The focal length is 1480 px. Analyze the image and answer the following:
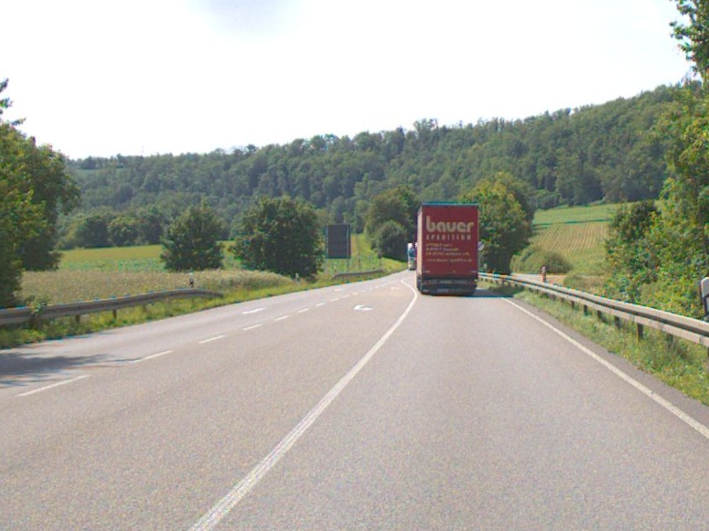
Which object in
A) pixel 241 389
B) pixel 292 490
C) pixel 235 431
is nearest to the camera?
pixel 292 490

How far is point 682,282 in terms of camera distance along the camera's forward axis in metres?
46.7

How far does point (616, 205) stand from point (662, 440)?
50105 mm

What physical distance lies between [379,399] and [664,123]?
30.0 metres

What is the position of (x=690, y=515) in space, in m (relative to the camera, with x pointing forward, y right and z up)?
(8.97, 2.07, -1.47)

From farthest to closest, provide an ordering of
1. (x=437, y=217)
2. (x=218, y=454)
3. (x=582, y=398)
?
(x=437, y=217) > (x=582, y=398) > (x=218, y=454)

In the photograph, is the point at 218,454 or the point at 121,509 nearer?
the point at 121,509

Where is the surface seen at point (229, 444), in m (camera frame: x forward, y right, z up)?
(12.60, -1.04, -1.44)

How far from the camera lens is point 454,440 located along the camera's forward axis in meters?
12.7

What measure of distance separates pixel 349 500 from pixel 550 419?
17.2 feet

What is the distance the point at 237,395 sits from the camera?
17502 millimetres

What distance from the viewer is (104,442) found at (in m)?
12.8

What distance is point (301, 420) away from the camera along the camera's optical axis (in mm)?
14566

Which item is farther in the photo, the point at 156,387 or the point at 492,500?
the point at 156,387

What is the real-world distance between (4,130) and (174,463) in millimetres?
30485

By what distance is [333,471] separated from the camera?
436 inches

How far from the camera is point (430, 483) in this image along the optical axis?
1034 cm

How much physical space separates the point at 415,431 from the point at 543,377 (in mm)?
6435

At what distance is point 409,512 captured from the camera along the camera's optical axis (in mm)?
9192

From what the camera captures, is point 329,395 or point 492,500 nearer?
point 492,500

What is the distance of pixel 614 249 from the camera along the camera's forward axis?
203 feet

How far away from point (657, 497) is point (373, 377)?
1012 centimetres

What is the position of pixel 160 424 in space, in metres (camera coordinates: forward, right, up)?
(14.28, -1.83, -1.44)
